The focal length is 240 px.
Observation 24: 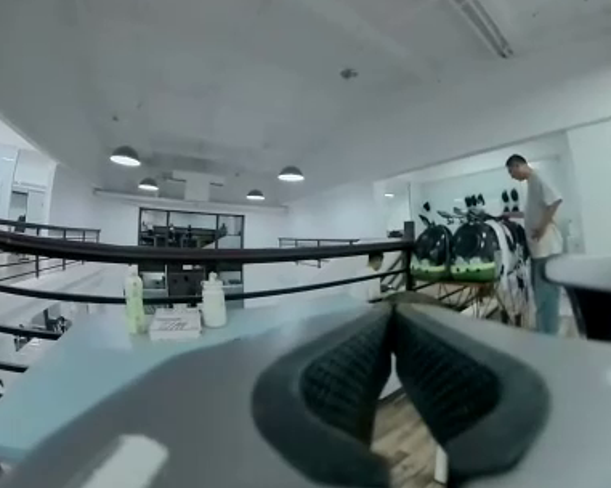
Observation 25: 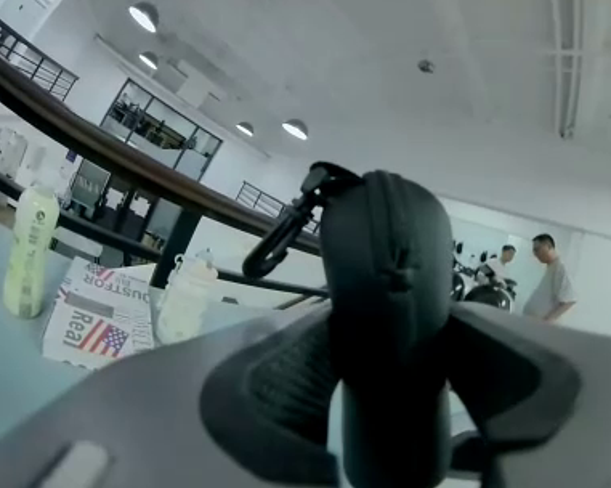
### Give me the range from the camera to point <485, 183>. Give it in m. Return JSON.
{"answer_m": 2.71}

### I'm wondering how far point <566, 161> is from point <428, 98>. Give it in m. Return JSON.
{"answer_m": 2.44}

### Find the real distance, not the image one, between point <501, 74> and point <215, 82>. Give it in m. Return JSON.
{"answer_m": 6.50}

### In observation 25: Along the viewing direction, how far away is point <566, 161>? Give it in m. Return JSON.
{"answer_m": 1.81}

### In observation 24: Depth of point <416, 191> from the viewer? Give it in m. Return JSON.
{"answer_m": 5.48}

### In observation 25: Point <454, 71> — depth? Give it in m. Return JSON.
{"answer_m": 2.28}

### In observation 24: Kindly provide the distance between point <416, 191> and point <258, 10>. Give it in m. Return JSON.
{"answer_m": 5.03}

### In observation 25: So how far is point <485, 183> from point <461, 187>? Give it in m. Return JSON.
{"answer_m": 0.37}

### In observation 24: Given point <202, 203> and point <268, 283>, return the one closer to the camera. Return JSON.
{"answer": "point <202, 203>"}

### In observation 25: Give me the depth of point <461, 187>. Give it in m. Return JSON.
{"answer_m": 2.98}

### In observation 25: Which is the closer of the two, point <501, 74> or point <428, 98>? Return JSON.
{"answer": "point <501, 74>"}

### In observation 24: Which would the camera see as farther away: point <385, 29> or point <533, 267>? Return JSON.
{"answer": "point <385, 29>"}

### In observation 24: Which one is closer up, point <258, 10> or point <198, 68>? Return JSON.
{"answer": "point <258, 10>"}

